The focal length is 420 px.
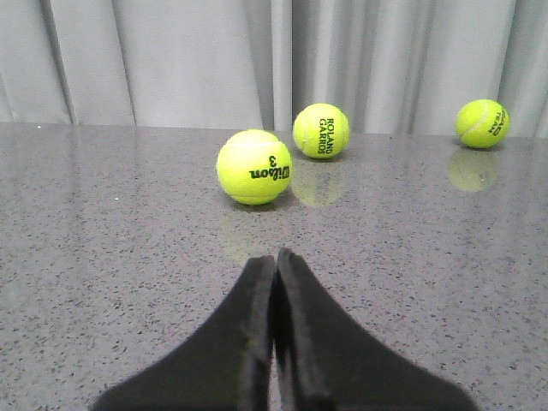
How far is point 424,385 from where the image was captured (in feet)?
0.198

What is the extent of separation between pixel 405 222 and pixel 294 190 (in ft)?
0.368

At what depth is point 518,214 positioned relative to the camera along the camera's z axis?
38.1 centimetres

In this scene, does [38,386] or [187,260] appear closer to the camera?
[38,386]

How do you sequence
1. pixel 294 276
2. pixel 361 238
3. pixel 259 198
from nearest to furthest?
pixel 294 276, pixel 361 238, pixel 259 198

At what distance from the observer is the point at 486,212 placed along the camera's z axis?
38.3 cm

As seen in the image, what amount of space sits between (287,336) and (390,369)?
0.097 feet

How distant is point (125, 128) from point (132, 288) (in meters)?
0.418

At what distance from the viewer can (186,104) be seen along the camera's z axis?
0.635m

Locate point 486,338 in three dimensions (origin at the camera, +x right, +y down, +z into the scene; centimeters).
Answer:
(11.5, 8.2, 22.9)

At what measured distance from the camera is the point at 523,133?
0.652 m

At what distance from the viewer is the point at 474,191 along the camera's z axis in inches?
17.01

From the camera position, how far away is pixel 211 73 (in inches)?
24.20

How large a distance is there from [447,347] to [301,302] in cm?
16.7

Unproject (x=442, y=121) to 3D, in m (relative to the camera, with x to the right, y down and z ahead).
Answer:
(0.257, -0.100, 0.647)

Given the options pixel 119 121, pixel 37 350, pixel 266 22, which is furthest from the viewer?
pixel 119 121

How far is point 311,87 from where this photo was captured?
0.631m

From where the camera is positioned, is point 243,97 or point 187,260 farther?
point 243,97

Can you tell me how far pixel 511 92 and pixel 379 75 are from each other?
0.209 m

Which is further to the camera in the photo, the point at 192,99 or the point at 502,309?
the point at 192,99

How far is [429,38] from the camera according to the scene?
608 mm

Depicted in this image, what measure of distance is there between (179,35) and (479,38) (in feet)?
1.388

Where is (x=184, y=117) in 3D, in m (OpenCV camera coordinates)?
(-0.138, -0.105, 0.643)
